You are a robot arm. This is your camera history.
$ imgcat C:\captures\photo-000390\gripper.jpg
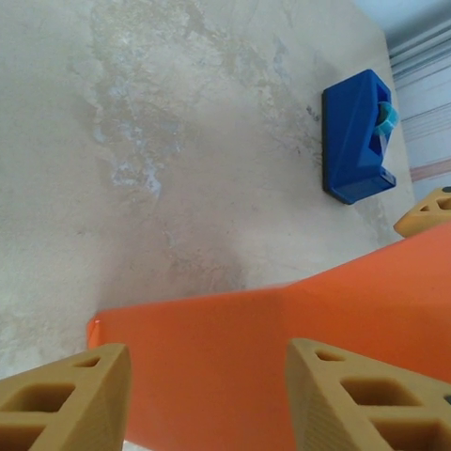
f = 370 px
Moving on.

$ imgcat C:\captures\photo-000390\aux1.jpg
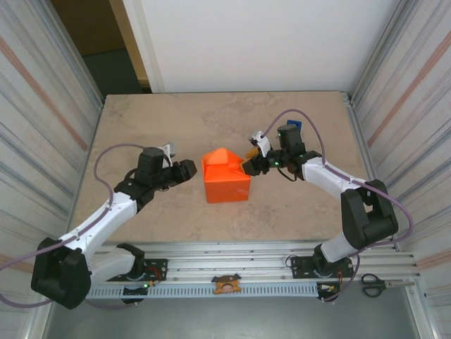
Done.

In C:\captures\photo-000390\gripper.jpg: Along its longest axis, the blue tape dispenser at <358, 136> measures 158 mm.
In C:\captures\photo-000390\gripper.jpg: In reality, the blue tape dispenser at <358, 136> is 83 mm wide.
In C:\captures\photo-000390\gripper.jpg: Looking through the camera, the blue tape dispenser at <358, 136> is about 432 mm away.
